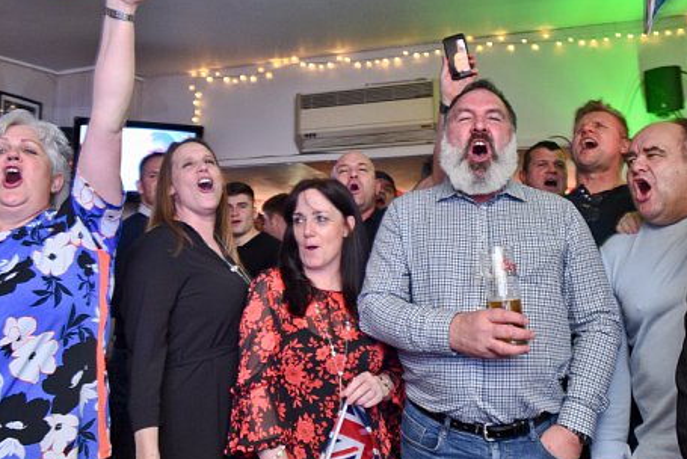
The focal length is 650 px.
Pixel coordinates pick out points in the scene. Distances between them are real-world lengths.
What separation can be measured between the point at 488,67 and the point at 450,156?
3.79 metres

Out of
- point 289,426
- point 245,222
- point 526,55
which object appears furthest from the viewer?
point 526,55

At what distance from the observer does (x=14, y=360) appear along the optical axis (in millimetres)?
1462

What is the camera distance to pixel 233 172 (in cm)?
627

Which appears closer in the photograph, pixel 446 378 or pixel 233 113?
pixel 446 378

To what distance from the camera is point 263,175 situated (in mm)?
6380

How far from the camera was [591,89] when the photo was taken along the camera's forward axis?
16.8 feet

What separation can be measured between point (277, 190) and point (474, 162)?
4.98 m

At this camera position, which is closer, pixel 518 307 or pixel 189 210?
pixel 518 307

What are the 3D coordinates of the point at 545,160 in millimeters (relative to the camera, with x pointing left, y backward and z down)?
(-1014, -3246, -356)

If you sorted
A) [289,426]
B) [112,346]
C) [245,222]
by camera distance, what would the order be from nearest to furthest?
[289,426], [112,346], [245,222]

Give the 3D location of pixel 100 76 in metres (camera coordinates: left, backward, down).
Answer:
(0.59, -1.54, -0.37)

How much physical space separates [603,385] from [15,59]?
19.3ft

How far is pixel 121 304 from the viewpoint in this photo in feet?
6.81

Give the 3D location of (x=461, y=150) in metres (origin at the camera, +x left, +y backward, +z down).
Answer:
(-0.34, -1.86, -0.23)

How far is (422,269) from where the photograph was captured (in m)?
1.85

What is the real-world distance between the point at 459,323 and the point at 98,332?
88 cm

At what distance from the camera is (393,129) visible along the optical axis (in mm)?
5532

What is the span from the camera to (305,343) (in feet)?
6.09

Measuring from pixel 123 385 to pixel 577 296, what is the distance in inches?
60.7

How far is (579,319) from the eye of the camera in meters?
1.81

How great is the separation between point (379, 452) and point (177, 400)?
59cm

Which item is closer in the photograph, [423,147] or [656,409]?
[656,409]
